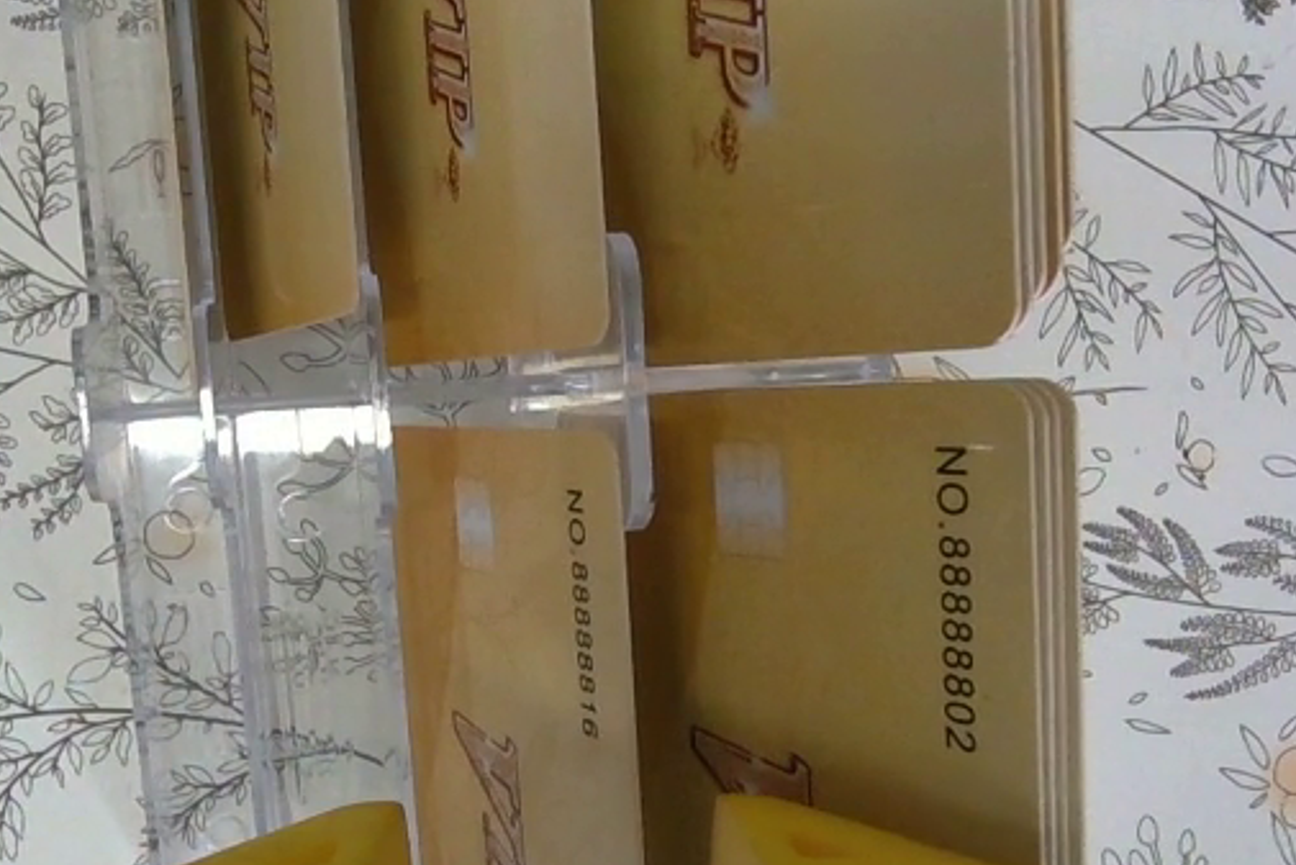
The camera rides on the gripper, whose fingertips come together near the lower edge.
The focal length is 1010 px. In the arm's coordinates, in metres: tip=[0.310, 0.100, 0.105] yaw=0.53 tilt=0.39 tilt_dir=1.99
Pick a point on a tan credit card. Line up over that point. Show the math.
Tan credit card: at (509, 512)
Going straight down, the gripper lands at: (557, 817)
Error right in the image: about -0.004 m
Error up in the image: about 0.030 m
Image right, in the arm's axes = (cos(yaw), sin(yaw)) = (cos(0.53), sin(0.53)) = (0.863, 0.506)
Image up, in the arm's axes = (-sin(yaw), cos(yaw)) = (-0.506, 0.863)
Move = error right * image right + error up * image up = -0.004 * (0.863, 0.506) + 0.030 * (-0.506, 0.863) = (-0.019, 0.024) m
New position = tip + move = (0.310, 0.100) + (-0.019, 0.024) = (0.291, 0.124) m
Length of the move = sqrt((-0.019)^2 + 0.024^2) = 0.031 m
Lined up already (within 0.02 m)? 0.031 >= 0.02, so no
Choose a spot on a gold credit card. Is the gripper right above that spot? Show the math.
Gold credit card: at (270, 19)
Going straight down, the gripper lands at: (557, 817)
Error right in the image: about -0.032 m
Error up in the image: about 0.090 m
Image right, in the arm's axes = (cos(yaw), sin(yaw)) = (cos(0.53), sin(0.53)) = (0.863, 0.506)
Image up, in the arm's axes = (-sin(yaw), cos(yaw)) = (-0.506, 0.863)
Move = error right * image right + error up * image up = -0.032 * (0.863, 0.506) + 0.090 * (-0.506, 0.863) = (-0.073, 0.061) m
New position = tip + move = (0.310, 0.100) + (-0.073, 0.061) = (0.237, 0.161) m
Length of the move = sqrt((-0.073)^2 + 0.061^2) = 0.095 m
Lined up (within 0.02 m)? 0.095 >= 0.02, so no
